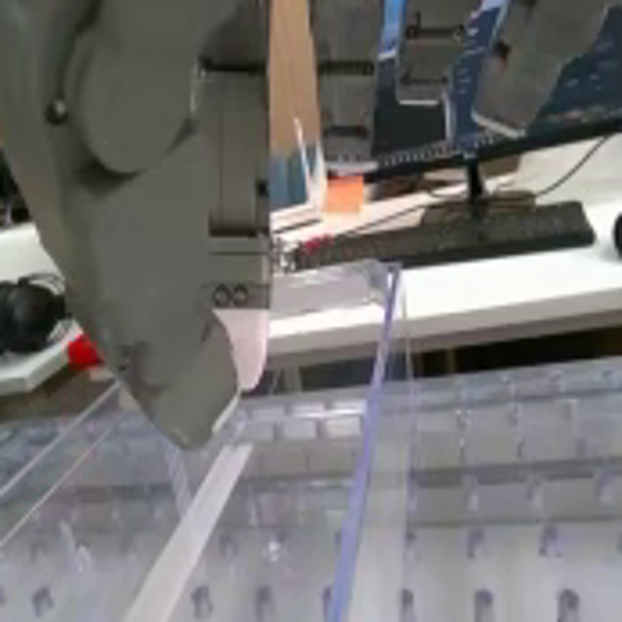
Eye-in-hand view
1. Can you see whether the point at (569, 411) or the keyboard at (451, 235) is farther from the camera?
keyboard at (451, 235)
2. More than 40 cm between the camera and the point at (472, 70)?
yes
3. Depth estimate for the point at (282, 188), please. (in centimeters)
238.9
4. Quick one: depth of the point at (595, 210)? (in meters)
0.763
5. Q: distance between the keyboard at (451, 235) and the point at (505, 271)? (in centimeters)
15.5
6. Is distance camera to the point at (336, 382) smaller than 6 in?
no
